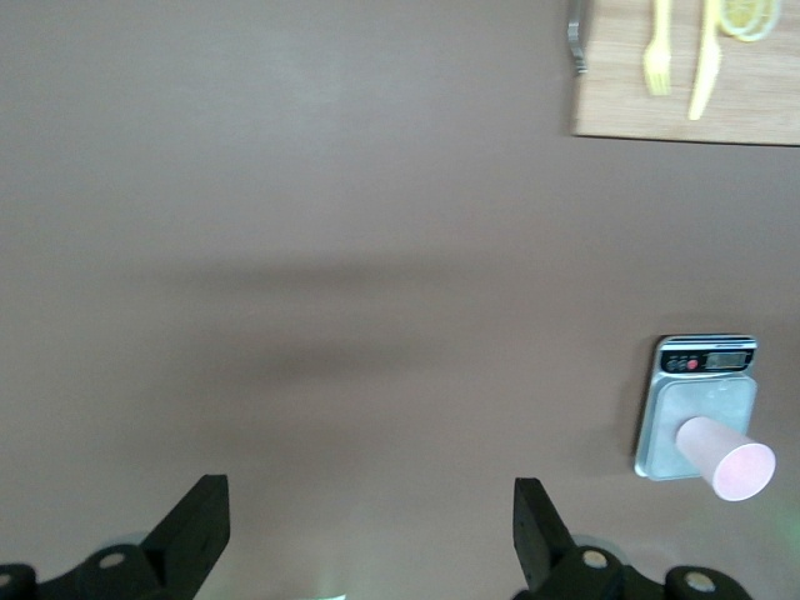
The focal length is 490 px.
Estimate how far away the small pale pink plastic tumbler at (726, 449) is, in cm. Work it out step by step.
True span ≈ 7.2 cm
Edge pixels: (710, 483), (736, 431)
Span in the image = √((736 - 710)² + (483 - 431)²) = 58 px
Depth = focal length × true span / span in the image = 490 × 7.2 / 58 = 60.8 cm
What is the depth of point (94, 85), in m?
0.440
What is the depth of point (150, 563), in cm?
10.9
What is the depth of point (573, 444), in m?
0.646
